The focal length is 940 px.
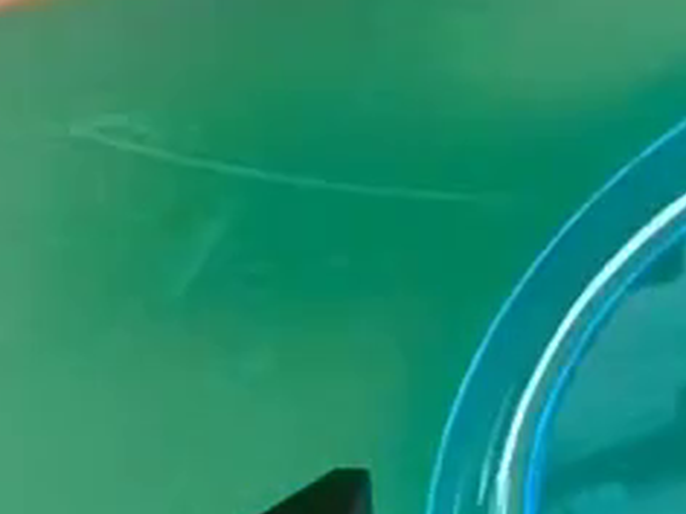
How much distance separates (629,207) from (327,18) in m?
0.049

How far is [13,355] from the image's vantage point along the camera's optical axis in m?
0.139

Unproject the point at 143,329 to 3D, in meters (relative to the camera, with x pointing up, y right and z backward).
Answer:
(-0.010, -0.027, -0.137)

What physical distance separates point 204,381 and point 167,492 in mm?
19

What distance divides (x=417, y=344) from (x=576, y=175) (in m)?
0.034

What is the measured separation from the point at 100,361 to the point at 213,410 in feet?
0.056

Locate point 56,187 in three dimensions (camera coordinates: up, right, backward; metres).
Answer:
(0.009, -0.037, -0.133)

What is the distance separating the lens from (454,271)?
0.445 ft

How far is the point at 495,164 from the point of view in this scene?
132 mm

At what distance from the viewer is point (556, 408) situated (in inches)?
5.61

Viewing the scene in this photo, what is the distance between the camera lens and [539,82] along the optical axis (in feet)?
0.424

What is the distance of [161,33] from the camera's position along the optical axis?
0.128m

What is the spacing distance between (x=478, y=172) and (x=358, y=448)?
4.5 centimetres

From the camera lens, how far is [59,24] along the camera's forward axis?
0.127 m

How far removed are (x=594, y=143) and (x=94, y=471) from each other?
0.087 meters

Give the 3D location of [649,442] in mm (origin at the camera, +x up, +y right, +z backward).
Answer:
(-30, 49, -145)

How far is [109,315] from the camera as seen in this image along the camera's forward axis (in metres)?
0.137

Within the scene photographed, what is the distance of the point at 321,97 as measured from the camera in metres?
0.129
